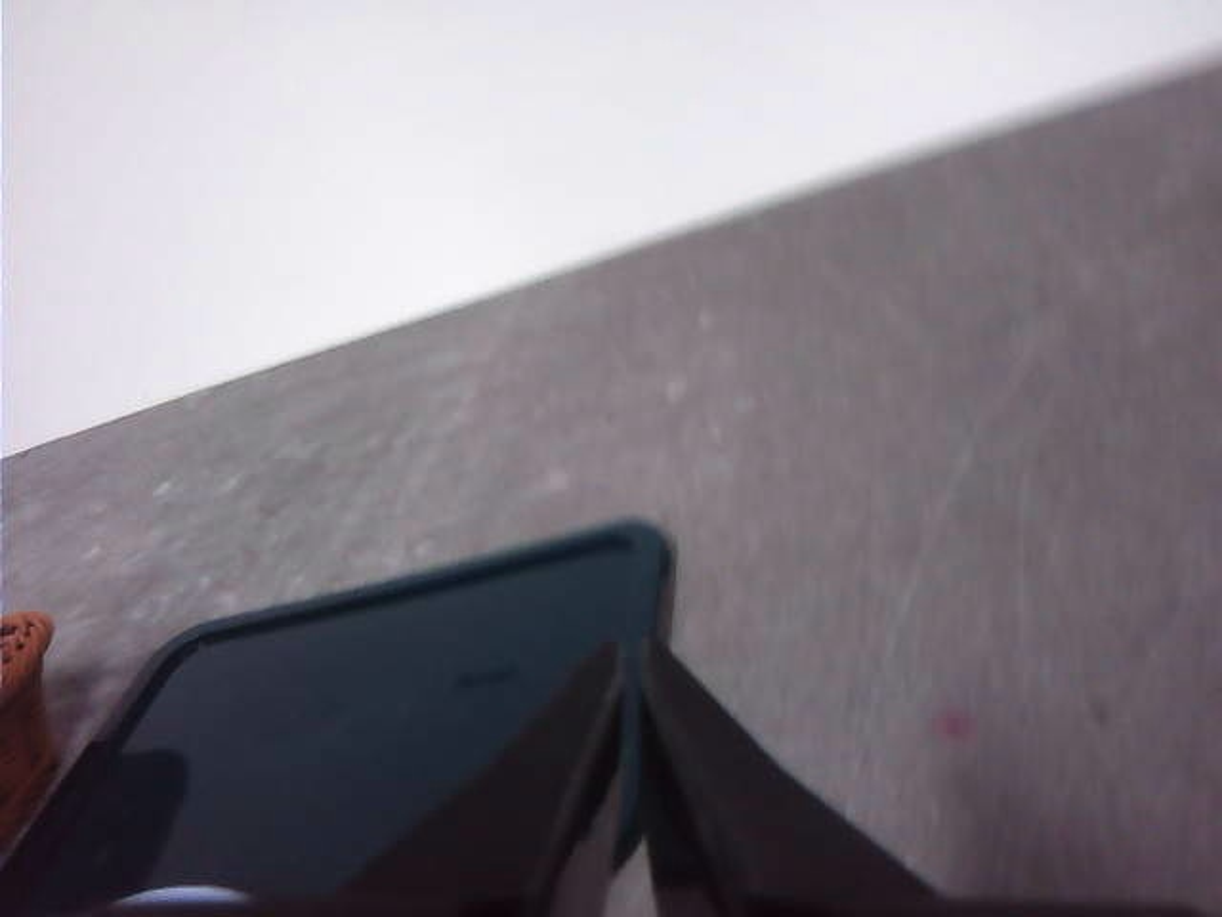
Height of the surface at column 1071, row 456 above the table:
0 mm.
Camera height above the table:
212 mm.
